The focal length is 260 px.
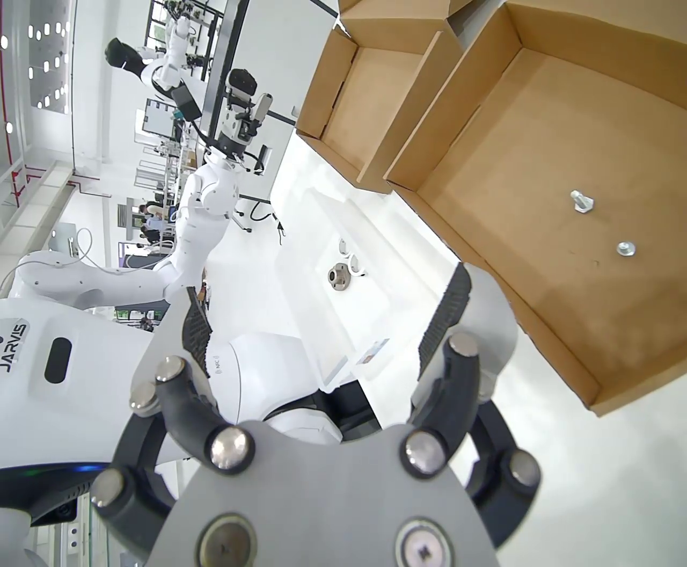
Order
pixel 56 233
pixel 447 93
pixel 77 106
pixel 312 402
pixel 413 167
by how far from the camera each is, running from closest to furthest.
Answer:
pixel 447 93 < pixel 413 167 < pixel 312 402 < pixel 77 106 < pixel 56 233

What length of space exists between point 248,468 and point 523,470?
69 millimetres

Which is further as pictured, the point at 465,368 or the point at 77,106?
the point at 77,106

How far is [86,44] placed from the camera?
3995mm

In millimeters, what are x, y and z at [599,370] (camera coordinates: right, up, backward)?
(234, -83, -202)

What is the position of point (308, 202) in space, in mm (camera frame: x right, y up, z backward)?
(-43, 133, -471)

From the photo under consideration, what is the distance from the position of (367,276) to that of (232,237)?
10.812ft

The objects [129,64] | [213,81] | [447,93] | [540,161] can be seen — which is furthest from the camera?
[129,64]

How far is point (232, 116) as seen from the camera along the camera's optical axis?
0.494 metres

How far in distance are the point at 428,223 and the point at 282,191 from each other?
580 millimetres

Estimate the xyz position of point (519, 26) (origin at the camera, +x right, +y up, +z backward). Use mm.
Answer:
(201, 264, -240)

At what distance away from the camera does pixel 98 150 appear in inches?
206.32

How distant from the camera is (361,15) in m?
0.425

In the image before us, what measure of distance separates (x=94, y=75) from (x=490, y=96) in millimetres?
7065

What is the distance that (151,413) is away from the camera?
0.074 metres

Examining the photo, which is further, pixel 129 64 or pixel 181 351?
pixel 129 64

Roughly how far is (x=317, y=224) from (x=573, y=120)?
0.396 meters

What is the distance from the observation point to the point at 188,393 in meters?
0.071

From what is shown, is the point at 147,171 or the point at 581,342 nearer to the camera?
the point at 581,342

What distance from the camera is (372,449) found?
0.057 metres

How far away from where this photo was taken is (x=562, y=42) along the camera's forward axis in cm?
21.4

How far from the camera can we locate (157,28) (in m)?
4.022

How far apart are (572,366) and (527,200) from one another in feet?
0.551
